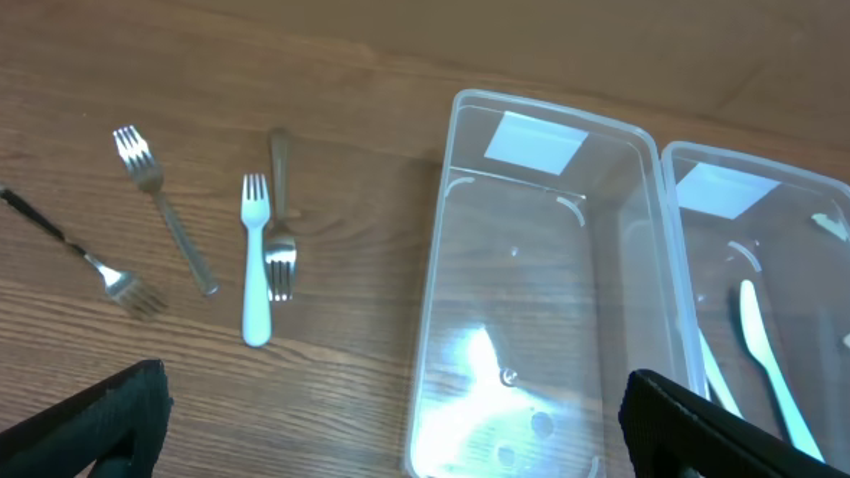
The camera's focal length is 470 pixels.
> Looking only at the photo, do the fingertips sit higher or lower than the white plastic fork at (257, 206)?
lower
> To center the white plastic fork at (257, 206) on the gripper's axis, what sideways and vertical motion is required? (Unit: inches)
5.1 in left, 4.1 in down
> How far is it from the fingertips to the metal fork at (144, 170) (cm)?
around 41.6 cm
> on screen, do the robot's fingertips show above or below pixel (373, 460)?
above
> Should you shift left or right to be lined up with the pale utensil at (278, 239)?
left
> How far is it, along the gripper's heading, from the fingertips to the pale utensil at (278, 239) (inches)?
around 11.5 in
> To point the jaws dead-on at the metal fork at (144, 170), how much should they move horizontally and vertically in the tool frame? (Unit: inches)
9.2 in left, 3.0 in down
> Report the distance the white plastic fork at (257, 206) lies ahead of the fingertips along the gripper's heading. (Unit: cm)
around 31.8 cm
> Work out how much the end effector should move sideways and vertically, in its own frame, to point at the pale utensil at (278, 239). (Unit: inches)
4.1 in left, 4.9 in down
